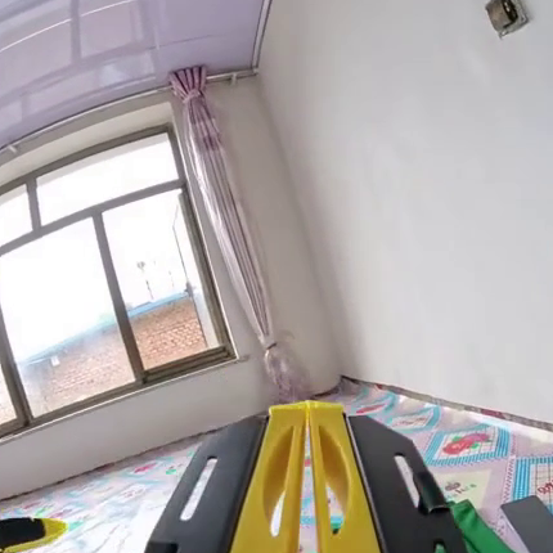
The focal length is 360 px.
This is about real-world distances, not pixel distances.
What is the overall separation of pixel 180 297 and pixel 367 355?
1.55m

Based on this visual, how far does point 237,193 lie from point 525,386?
2287mm

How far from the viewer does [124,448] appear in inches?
93.44

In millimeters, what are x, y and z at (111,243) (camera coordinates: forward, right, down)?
(2962, -1350, -338)

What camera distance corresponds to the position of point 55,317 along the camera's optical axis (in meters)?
2.77

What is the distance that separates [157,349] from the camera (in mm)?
2816

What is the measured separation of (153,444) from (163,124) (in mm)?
2692

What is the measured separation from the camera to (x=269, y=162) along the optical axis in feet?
9.74

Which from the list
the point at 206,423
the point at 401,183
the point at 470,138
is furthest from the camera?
the point at 206,423

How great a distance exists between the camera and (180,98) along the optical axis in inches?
115.56

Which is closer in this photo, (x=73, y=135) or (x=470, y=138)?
(x=470, y=138)

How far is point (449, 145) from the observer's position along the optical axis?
1.19 meters

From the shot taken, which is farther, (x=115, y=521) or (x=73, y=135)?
(x=73, y=135)

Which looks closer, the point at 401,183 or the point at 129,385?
the point at 401,183

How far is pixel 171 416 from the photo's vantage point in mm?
2467

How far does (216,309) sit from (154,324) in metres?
0.52

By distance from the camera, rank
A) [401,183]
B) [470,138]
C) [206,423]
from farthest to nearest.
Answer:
[206,423] → [401,183] → [470,138]

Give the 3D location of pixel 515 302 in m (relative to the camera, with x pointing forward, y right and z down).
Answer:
(1.010, 0.740, 0.033)

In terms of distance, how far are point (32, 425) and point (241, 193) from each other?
8.079 ft

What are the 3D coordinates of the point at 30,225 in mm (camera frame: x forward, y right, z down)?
(2920, -2124, -601)

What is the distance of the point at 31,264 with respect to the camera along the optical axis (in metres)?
2.85

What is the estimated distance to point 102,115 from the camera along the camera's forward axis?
291.6 centimetres

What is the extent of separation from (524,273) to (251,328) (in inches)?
78.06
